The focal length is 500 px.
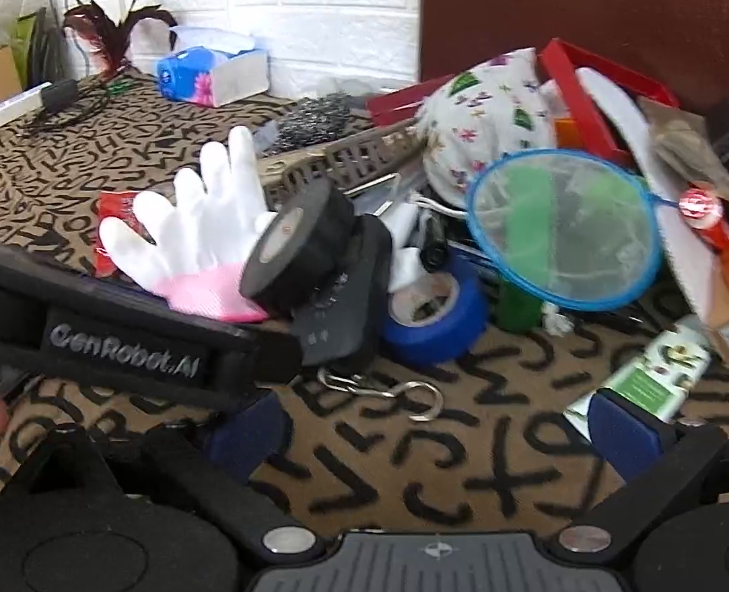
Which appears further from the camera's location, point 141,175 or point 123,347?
point 141,175

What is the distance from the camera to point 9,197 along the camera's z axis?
45.5 centimetres

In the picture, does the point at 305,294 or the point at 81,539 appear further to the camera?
the point at 305,294

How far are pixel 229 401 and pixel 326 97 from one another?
400 millimetres

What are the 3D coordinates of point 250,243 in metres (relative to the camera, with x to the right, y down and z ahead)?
(-0.075, -0.034, 0.323)

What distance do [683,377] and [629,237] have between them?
0.243ft

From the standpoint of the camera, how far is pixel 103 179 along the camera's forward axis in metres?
0.451

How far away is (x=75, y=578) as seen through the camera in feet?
0.153

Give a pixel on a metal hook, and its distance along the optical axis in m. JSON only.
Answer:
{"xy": [383, 391], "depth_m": 0.233}

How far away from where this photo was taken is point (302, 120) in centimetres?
43.3

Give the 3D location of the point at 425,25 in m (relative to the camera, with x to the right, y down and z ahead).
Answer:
(0.056, -0.280, 0.467)

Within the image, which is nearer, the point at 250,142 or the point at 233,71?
the point at 250,142

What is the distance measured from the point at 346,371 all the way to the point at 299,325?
0.036m

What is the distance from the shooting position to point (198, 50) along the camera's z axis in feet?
2.007

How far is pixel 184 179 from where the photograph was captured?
0.358m

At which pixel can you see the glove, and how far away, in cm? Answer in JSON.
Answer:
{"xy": [199, 228], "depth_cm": 31.7}

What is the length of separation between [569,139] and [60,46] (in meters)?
1.194

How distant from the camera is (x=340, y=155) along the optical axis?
328mm

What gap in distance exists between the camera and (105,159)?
0.496 metres
